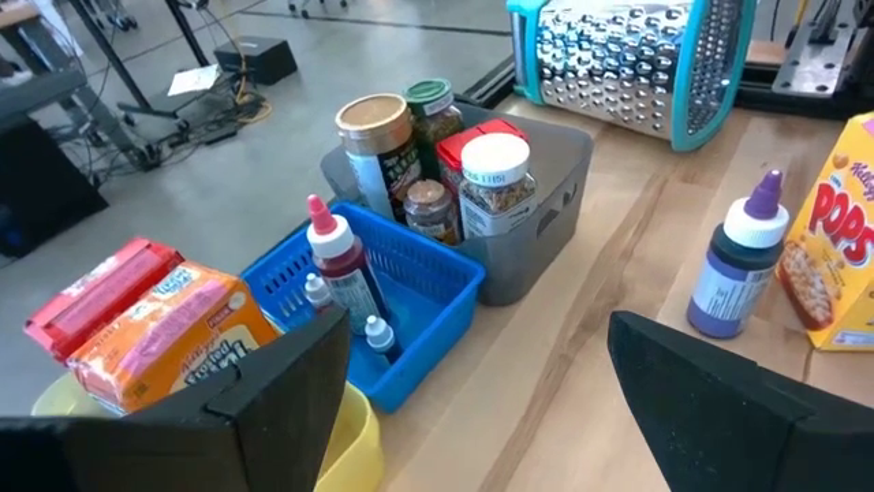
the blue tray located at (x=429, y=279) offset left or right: 0.020 m left.
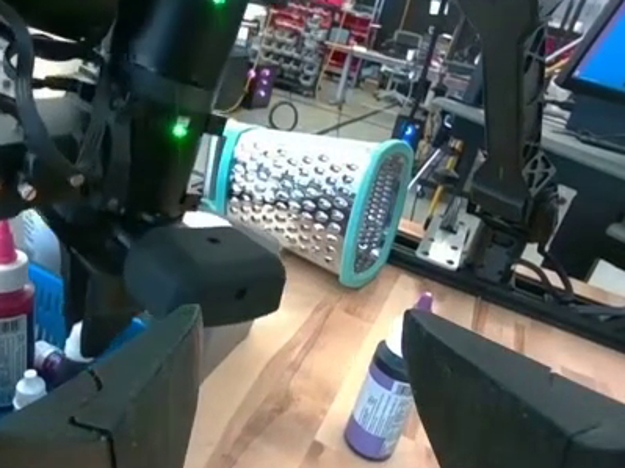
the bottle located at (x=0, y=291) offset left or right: 0.150 m left.
